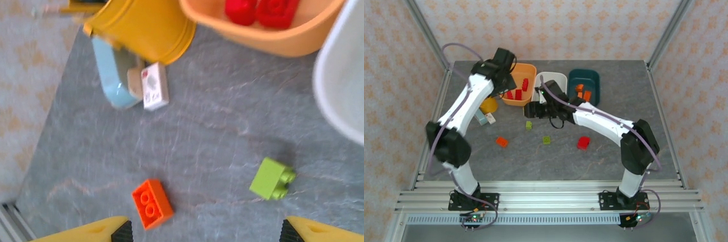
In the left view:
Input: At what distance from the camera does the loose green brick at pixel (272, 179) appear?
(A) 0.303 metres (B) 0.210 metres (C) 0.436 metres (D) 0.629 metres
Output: (B) 0.210 metres
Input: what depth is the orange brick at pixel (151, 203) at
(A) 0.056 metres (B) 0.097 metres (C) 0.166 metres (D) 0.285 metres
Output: (D) 0.285 metres
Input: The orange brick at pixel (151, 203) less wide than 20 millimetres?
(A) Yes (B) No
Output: (B) No
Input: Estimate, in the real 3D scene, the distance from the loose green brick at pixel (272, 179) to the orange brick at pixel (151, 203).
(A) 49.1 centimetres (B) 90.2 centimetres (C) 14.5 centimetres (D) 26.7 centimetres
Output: (C) 14.5 centimetres
